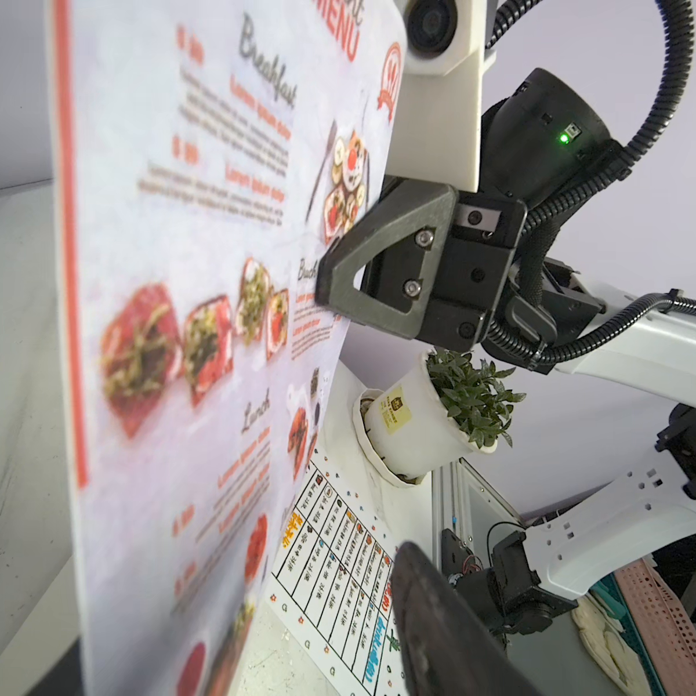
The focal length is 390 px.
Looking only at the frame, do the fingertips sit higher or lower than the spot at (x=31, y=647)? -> higher
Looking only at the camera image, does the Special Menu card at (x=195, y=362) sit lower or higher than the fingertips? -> higher
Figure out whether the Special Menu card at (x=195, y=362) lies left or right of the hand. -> left
